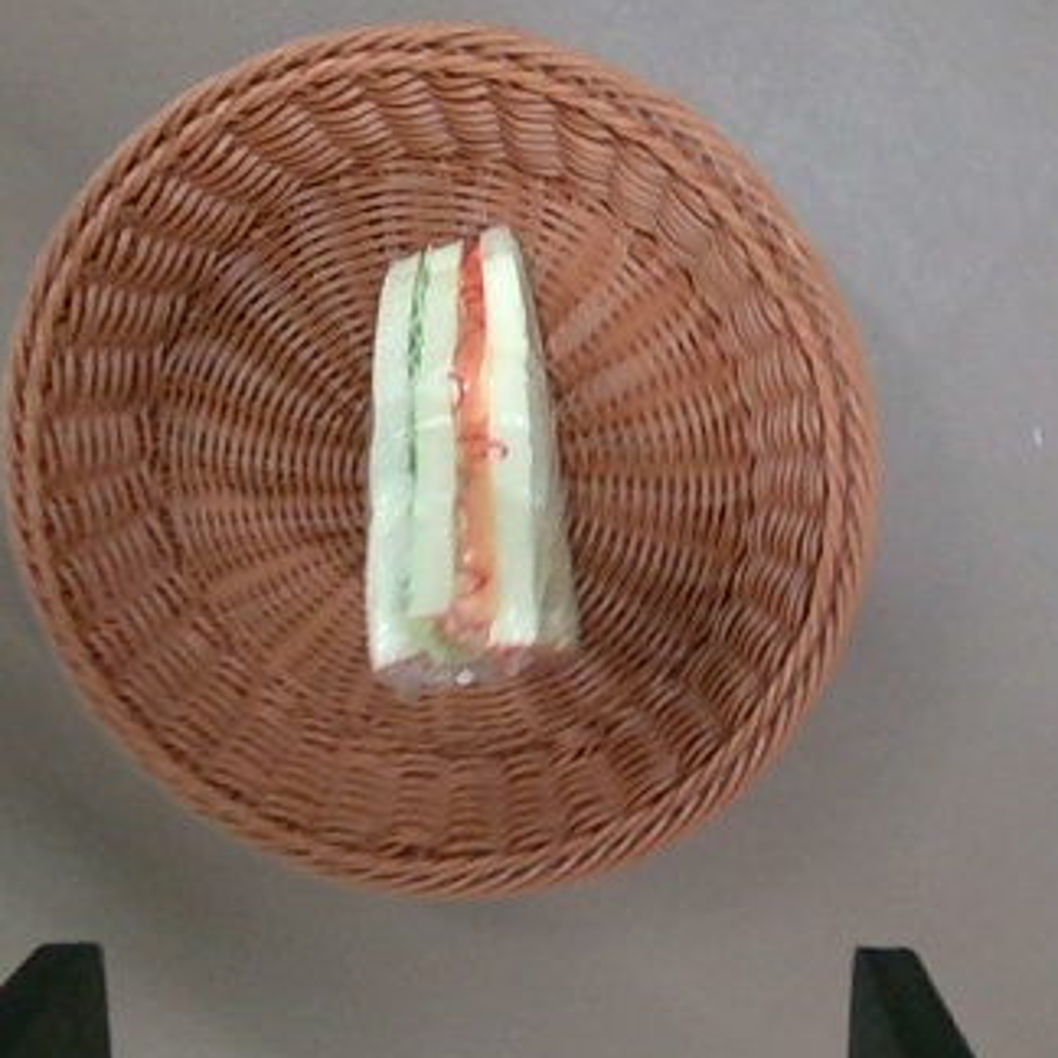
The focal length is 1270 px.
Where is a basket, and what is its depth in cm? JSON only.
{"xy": [184, 413], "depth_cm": 46.2}
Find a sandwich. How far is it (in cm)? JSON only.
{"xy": [471, 465], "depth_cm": 37.0}
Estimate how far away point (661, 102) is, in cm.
37.9
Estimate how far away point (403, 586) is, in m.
0.355
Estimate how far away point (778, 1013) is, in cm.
51.9
